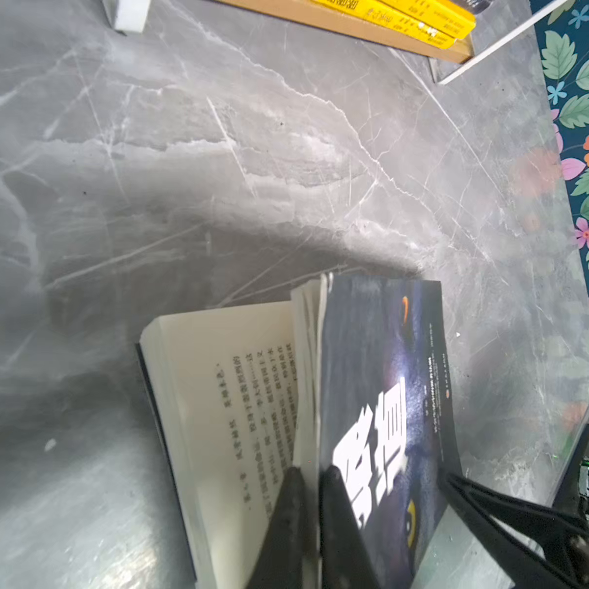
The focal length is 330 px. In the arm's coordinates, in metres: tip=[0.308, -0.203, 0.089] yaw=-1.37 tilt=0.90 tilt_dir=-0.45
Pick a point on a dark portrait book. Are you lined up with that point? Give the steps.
Dark portrait book: at (310, 381)
Going straight down, the gripper lands at: (212, 445)
Offset right in the image ≈ -0.005 m, after correcting for the viewing angle (in raw pixels, the point is right of the landing spot)
Offset up in the image ≈ 0.027 m
Image right, in the arm's axes = (cos(yaw), sin(yaw)) = (cos(-1.37), sin(-1.37)) = (0.199, -0.980)
Image up, in the arm's axes = (-sin(yaw), cos(yaw)) = (0.980, 0.199)
Move = offset right × image right + offset up × image up = -0.005 × (0.199, -0.980) + 0.027 × (0.980, 0.199) = (0.025, 0.010) m
Goal = tip + move = (0.308, -0.203) + (0.025, 0.010) = (0.333, -0.193) m
Distance to move = √(0.025² + 0.010²) = 0.027 m
Lined up (within 0.02 m)? 0.027 ≥ 0.02, so no
